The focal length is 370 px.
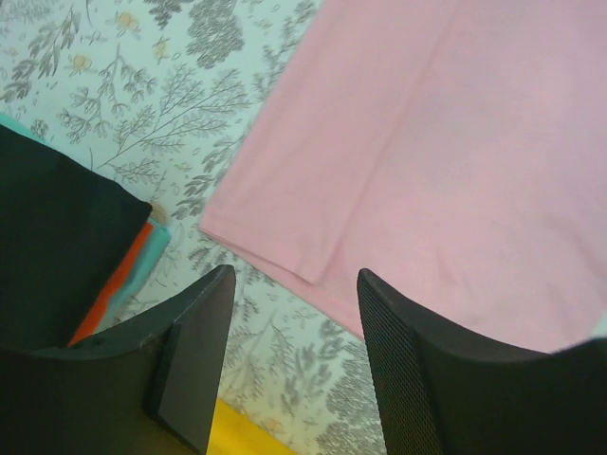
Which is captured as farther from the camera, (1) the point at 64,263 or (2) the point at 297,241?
(2) the point at 297,241

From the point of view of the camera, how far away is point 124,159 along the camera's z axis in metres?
0.340

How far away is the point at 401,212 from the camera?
12.69 inches

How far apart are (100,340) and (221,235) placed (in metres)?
0.260

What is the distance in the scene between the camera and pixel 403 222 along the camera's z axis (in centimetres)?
32.2

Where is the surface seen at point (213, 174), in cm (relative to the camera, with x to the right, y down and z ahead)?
(-7.4, -5.0, 33.4)

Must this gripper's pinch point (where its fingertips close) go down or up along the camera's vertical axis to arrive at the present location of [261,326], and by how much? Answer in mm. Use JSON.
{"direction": "down", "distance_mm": 68}

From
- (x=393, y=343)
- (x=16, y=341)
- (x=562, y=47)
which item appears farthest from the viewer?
(x=562, y=47)

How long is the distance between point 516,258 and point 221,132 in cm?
27.9

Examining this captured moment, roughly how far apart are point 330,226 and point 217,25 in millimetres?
208

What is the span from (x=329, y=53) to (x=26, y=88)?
11.25 inches

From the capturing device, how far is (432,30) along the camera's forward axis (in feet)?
1.047

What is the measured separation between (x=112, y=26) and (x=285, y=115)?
0.183m

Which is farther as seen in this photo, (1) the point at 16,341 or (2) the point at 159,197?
(2) the point at 159,197

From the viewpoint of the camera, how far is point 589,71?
1.017ft

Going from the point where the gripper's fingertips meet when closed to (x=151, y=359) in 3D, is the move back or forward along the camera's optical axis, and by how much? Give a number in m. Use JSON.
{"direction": "back", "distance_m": 0.080}

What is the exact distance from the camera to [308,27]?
12.88 inches

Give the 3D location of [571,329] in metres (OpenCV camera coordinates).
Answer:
(0.234, 0.084, 0.312)

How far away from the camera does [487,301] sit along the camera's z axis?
1.041ft

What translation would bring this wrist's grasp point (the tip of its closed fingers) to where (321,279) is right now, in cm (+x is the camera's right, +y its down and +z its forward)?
(2.3, 2.4, 17.8)

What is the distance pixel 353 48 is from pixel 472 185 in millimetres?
158

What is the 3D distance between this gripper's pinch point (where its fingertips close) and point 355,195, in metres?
0.190

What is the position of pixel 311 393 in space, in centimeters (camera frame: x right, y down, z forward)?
(1.4, 14.5, 33.0)

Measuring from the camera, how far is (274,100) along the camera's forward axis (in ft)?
1.083

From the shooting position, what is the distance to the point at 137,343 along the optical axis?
72 millimetres

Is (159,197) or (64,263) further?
(159,197)

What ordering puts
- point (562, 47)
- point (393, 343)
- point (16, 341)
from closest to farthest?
1. point (393, 343)
2. point (16, 341)
3. point (562, 47)
